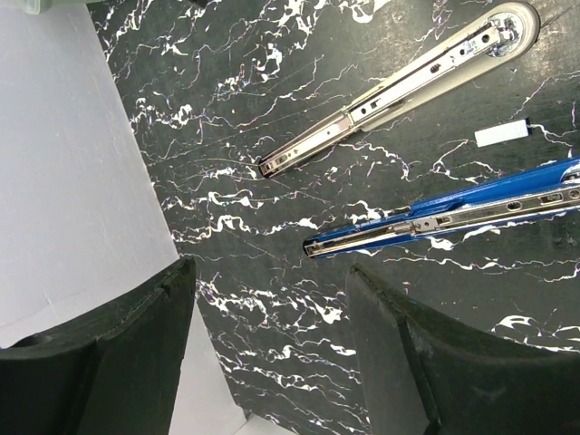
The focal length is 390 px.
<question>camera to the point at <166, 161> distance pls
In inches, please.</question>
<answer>around 25.6 in</answer>
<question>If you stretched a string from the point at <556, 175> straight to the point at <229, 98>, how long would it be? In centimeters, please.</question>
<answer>around 35.8 cm</answer>
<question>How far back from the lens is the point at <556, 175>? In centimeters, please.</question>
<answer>around 27.9 cm</answer>
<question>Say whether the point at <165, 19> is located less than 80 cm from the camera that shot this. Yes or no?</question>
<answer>yes</answer>
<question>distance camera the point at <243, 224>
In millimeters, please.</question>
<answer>around 566 mm</answer>
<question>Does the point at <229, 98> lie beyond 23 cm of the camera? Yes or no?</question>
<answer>yes</answer>
